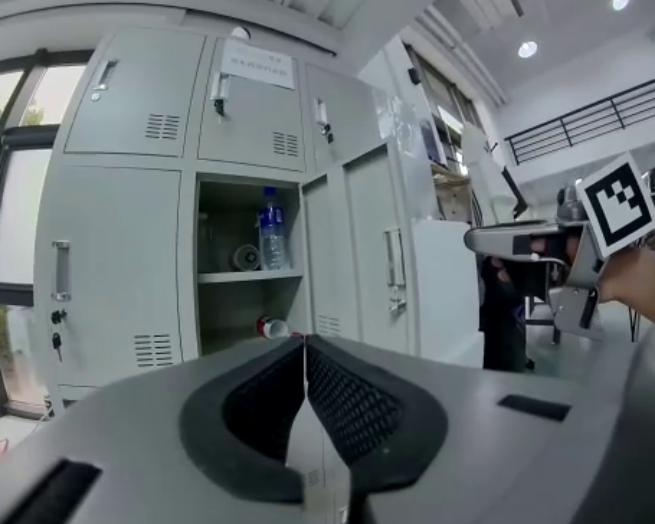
(1) Can you measure the lockers near <118, 249> to point <383, 215> in cm? Roughly is fine. Answer in a sentence.
Solution: It comes to 48 centimetres.
(2) Depth to the lockers near <118, 249>, please. Report lengths in cm. Roughly is fine. Answer in a sentence.
Solution: The camera is 29 centimetres from the lockers near <118, 249>.
(3) whats closer to the camera point <359, 403> or point <383, 307>
Answer in a sentence.
Solution: Point <359, 403> is closer to the camera.
(4) For point <344, 144> and point <318, 398>, whose distance to the camera is larger? Tell me briefly.
Solution: Point <344, 144>, I'd say.
(5) What distance separates point <220, 123> from the camera in cm? Roughly is fine. Tell me briefly.
Solution: Estimated at 39 centimetres.
(6) Let me know the depth of point <346, 66>. Report lengths in cm. Roughly is fine. Answer in a sentence.
Solution: It's about 130 centimetres away.
